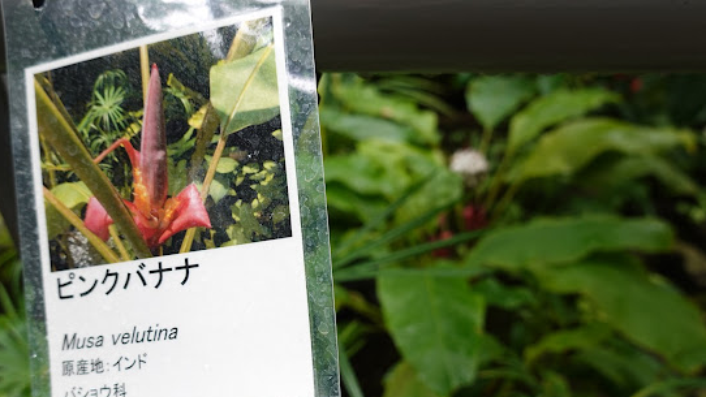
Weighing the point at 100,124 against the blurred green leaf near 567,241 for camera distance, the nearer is the point at 100,124.
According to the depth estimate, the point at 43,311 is 40.4 centimeters from the camera.
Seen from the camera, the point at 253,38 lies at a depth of 35.2 centimeters.
